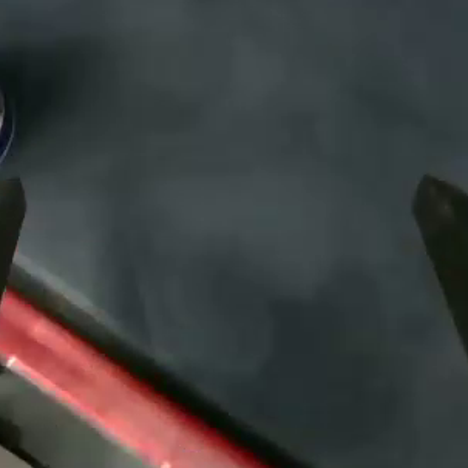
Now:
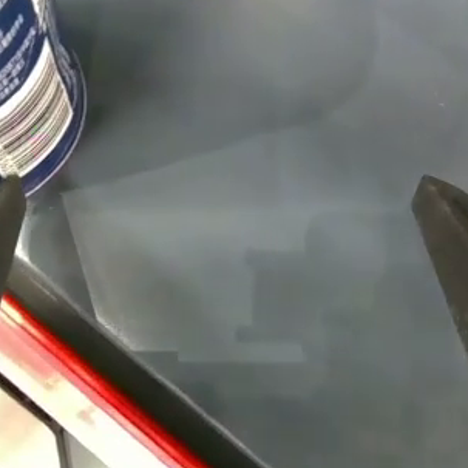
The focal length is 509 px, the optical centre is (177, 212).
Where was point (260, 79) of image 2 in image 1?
[148, 88]
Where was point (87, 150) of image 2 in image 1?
[17, 150]
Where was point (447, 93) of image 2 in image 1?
[293, 86]
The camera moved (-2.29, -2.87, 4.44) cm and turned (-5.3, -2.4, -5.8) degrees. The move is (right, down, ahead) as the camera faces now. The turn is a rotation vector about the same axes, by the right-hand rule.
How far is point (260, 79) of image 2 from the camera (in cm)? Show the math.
Same point in image 1: (148, 88)
Lens distortion: small
Without the rotation = (148, 88) rotated by (5.3, 2.4, 5.8) degrees = (184, 36)
Parallax in x = 184 − 260 = -76 px
Pixels from centre = 184 − 177 = 7 px
Depth = (focal length × move right − pixels from centre × move ahead) / parallax = (509 × (-2.29) − 7 × 4.44) / (-76) = (-1165.61 − 31.08) / (-76) = -1196.69 / (-76) = 15.7 cm
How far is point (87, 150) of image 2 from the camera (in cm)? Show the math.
Same point in image 1: (17, 150)
Lens distortion: small
Without the rotation = (17, 150) rotated by (5.3, 2.4, 5.8) degrees = (47, 88)
Parallax in y = 88 − 150 = -62 px
Pixels from centre = 88 − 212 = -124 px
Depth = (focal length × move down − pixels from centre × move ahead) / parallax = (509 × (-2.87) − (-124) × 4.44) / (-62) = (-1460.83 − (-550.56)) / (-62) = -910.27 / (-62) = 14.7 cm
